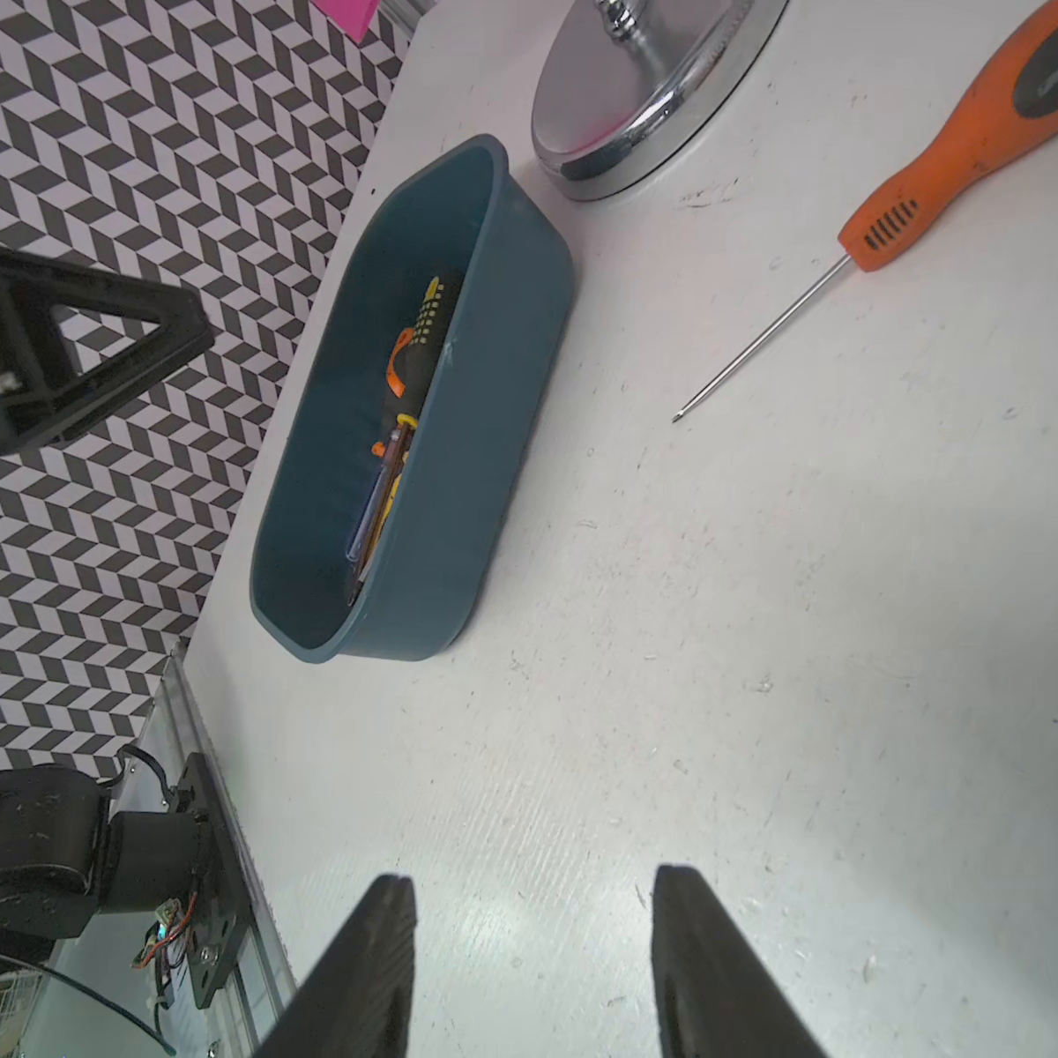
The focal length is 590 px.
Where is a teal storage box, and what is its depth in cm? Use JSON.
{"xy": [460, 222], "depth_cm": 33.0}
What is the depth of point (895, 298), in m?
0.18
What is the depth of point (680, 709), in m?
0.19
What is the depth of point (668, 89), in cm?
25.4
